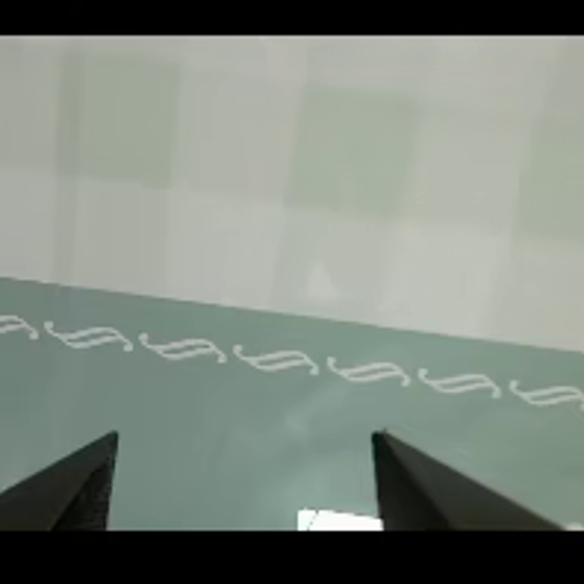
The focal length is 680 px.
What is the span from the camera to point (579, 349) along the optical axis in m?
0.288

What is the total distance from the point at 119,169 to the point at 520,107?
148mm

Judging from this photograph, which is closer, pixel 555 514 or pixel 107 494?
pixel 107 494

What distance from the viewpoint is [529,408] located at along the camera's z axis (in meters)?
0.294

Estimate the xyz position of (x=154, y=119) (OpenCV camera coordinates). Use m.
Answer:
(-0.050, -0.063, 0.246)

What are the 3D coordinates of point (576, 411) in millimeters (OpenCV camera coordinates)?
(121, 51, 297)

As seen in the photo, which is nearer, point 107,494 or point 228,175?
point 107,494

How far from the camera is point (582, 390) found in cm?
29.4

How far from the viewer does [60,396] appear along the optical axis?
27.5cm

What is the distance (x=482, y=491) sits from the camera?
0.502 ft

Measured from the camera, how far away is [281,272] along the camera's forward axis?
26.8 centimetres

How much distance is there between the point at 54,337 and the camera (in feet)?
0.880

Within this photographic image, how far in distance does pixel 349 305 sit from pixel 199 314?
0.061m

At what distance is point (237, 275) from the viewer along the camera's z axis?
0.267 m

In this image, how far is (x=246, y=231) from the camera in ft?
0.858

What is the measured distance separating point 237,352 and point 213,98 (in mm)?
100

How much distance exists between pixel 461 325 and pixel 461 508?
0.474ft

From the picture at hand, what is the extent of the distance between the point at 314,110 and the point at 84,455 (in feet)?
0.485

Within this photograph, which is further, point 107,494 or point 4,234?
point 4,234

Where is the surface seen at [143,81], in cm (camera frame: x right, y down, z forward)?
(-5.3, -7.5, 24.1)
